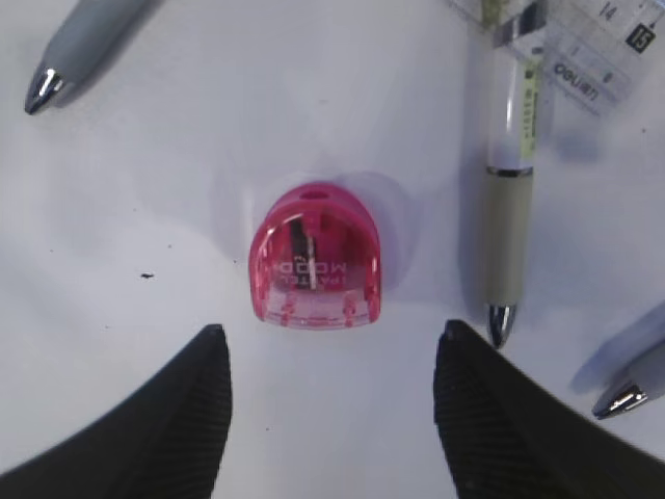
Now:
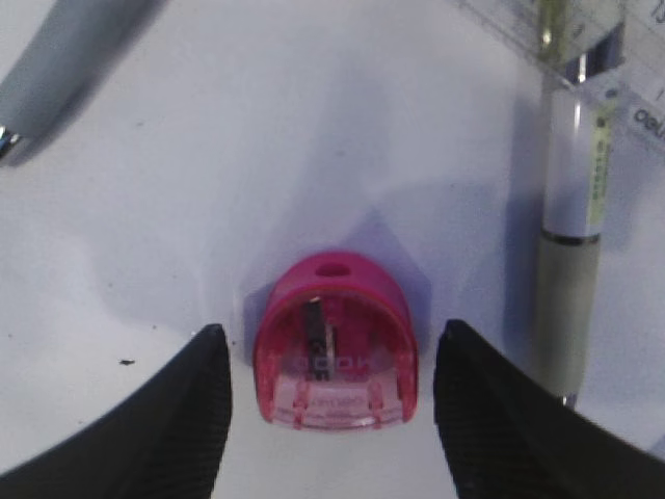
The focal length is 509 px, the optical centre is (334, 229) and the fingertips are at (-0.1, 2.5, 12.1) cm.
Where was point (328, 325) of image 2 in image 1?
[309, 238]
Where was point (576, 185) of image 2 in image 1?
[511, 127]
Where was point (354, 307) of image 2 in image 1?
[330, 223]
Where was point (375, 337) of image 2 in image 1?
[347, 249]
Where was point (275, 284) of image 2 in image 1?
[269, 207]
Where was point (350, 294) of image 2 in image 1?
[327, 212]
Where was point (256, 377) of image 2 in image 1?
[251, 284]
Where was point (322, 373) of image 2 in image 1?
[303, 276]
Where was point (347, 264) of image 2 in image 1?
[327, 192]
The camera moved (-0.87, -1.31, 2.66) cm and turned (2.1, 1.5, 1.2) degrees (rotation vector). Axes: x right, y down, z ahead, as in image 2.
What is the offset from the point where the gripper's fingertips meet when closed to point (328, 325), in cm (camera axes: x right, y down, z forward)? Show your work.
In image 1: (309, 238)
Lens distortion: small
Without the rotation = (309, 238) rotated by (-2.1, -1.5, -1.2) degrees = (296, 257)
Parallax in y = 257 − 325 = -68 px
Pixels from centre = 257 − 229 = 28 px
Depth = (focal length × move down − pixels from centre × move ahead) / parallax = (509 × (-1.31) − 28 × 2.66) / (-68) = (-666.79 − 74.48) / (-68) = -741.27 / (-68) = 10.9 cm
Right of the camera = (x − centre x) × depth / focal length = (328 − 334) × 10.9 / 509 = -0.1 cm
Down from the camera = (y − centre y) × depth / focal length = (325 − 229) × 10.9 / 509 = 2.1 cm
Offset = (right, down, depth) − fingertips = (-0.1, 2.1, 10.9) − (-0.1, 2.5, 12.1) = (0.0, -0.4, -1.2) cm
Is that point where the fingertips would close? yes
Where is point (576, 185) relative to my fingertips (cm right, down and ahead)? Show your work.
In image 1: (511, 127)
Lens distortion: small
Without the rotation = (511, 127) rotated by (-2.1, -1.5, -1.2) degrees = (493, 144)
Parallax in x = 493 − 576 = -83 px
Pixels from centre = 493 − 334 = 159 px
Depth = (focal length × move right − pixels from centre × move ahead) / parallax = (509 × (-0.87) − 159 × 2.66) / (-83) = (-442.83 − 422.94) / (-83) = -865.77 / (-83) = 10.4 cm
Right of the camera = (x − centre x) × depth / focal length = (576 − 334) × 10.4 / 509 = 4.9 cm
Down from the camera = (y − centre y) × depth / focal length = (185 − 229) × 10.4 / 509 = -0.9 cm
Offset = (right, down, depth) − fingertips = (4.9, -0.9, 10.4) − (-0.1, 2.5, 12.1) = (5.0, -3.4, -1.7) cm
Is that point where the fingertips would close? no
